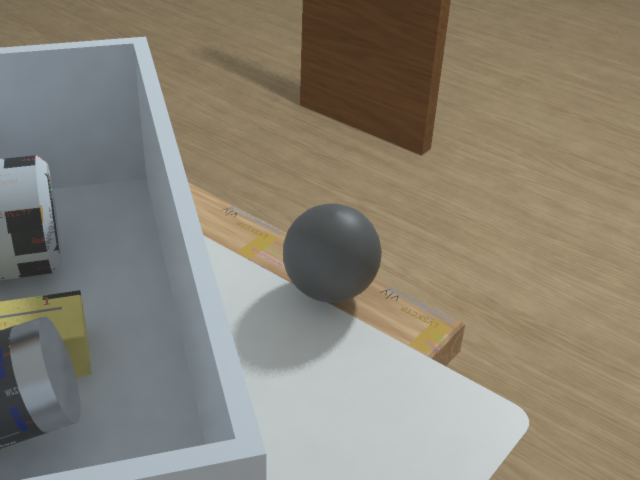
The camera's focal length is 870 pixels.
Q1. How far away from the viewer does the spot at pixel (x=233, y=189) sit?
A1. 80.1 inches

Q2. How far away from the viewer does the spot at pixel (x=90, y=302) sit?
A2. 22.8 inches

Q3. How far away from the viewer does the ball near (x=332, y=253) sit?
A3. 21.6 inches

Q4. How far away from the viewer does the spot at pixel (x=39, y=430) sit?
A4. 17.1 inches

